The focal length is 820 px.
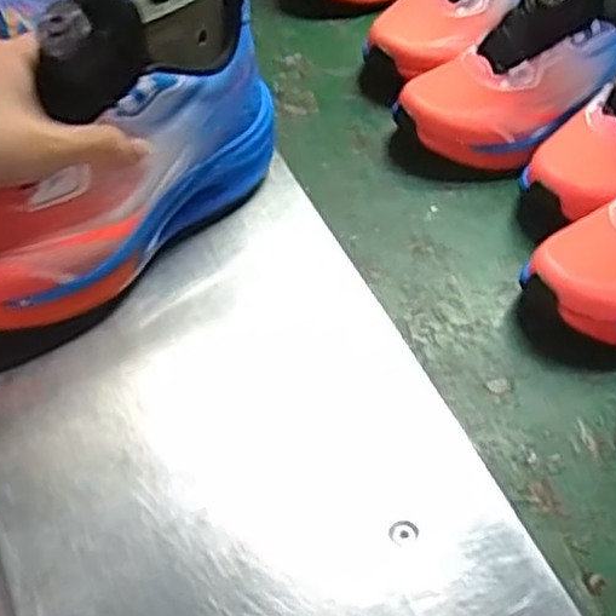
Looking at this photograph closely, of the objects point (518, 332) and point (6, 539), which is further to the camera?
point (518, 332)

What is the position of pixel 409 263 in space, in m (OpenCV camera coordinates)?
(0.070, -0.029, 0.562)

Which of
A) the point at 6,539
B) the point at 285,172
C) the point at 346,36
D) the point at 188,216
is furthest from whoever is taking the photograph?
the point at 346,36

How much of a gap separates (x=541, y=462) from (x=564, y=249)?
0.141m

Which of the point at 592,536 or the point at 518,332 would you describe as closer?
the point at 592,536

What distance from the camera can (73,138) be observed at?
1.419 ft

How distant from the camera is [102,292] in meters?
0.462

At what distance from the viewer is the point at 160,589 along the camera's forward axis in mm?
373

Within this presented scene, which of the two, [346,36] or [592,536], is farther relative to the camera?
[346,36]

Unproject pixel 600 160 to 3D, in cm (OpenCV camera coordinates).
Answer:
(20.4, -10.2, 57.4)

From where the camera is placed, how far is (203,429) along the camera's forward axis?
1.413 feet

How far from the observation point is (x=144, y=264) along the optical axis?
1.601ft

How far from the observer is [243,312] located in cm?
48.6

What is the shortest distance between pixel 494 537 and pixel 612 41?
412 millimetres

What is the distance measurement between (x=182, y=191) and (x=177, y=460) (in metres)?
0.167

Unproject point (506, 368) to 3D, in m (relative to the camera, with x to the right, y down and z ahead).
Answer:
(0.123, 0.038, 0.503)

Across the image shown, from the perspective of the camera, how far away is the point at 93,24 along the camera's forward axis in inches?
17.59

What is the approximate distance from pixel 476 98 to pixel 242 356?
288mm

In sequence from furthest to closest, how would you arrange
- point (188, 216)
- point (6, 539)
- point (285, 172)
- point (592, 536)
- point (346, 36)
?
point (346, 36) > point (285, 172) > point (188, 216) > point (592, 536) > point (6, 539)

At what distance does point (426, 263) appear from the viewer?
56.3cm

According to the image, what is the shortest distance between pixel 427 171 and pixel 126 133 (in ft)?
0.832

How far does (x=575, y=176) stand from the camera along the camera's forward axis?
57.3cm

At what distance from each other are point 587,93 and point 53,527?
1.580 feet
